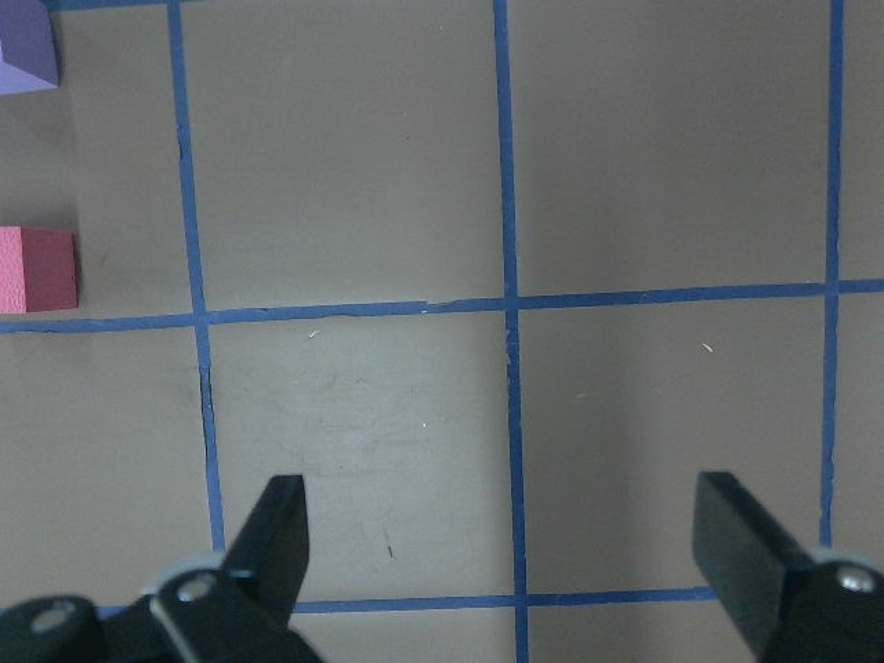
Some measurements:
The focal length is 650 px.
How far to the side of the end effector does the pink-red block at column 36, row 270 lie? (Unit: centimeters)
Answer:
left: 31.5 centimeters
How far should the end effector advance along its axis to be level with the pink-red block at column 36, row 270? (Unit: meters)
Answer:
0.302 meters
